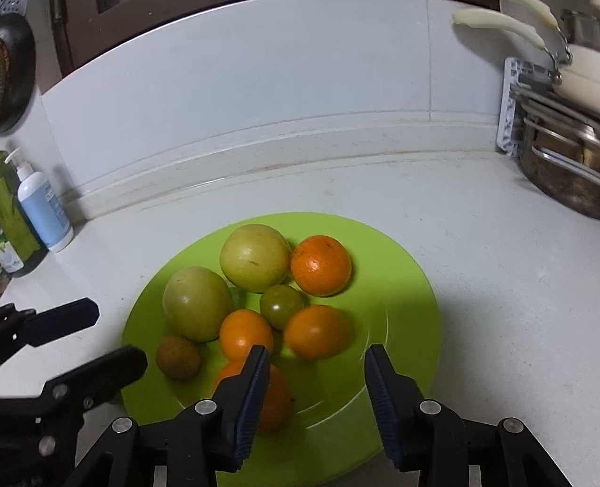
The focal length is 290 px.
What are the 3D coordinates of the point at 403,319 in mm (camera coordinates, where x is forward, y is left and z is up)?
(162, -62, -45)

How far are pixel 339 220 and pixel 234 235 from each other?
0.091 m

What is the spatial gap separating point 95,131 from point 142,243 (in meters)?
0.216

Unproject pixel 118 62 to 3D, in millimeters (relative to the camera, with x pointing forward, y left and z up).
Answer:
(284, 252, 256)

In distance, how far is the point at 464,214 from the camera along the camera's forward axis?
0.261 meters

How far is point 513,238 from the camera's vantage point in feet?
0.736

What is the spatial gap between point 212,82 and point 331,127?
0.174 metres

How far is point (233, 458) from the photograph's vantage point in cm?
5.8

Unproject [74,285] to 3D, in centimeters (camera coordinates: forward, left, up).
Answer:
(27.3, 27.7, -4.2)

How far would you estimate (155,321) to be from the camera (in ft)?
0.630

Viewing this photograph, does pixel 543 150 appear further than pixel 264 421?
Yes

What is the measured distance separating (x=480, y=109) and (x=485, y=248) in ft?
0.939

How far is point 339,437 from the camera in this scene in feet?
0.375

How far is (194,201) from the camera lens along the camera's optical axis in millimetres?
366

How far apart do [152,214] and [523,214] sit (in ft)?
1.518

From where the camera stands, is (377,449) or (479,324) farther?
(479,324)

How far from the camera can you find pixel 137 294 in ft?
0.790

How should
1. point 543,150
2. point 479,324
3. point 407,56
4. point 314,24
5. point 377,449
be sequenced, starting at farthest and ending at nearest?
1. point 407,56
2. point 314,24
3. point 543,150
4. point 479,324
5. point 377,449

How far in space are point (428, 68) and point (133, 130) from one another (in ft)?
1.392

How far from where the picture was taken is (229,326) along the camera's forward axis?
0.514 feet

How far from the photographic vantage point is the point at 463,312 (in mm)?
175

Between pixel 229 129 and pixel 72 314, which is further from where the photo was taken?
pixel 229 129

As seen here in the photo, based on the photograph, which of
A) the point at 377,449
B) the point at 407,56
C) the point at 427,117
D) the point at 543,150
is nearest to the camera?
the point at 377,449
